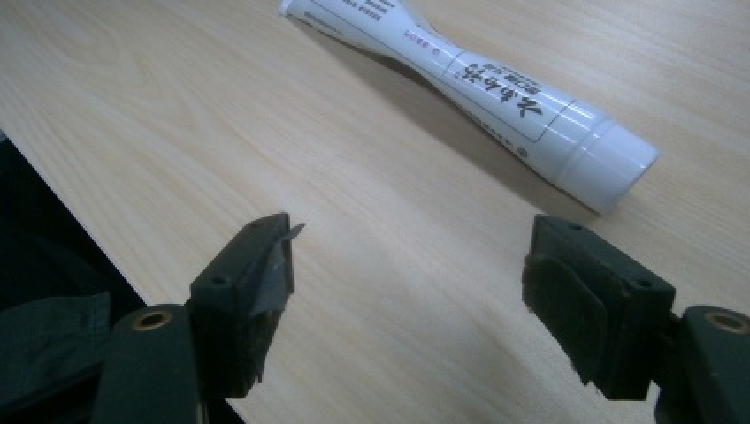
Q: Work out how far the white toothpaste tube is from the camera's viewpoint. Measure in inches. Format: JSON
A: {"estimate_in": 5.1}
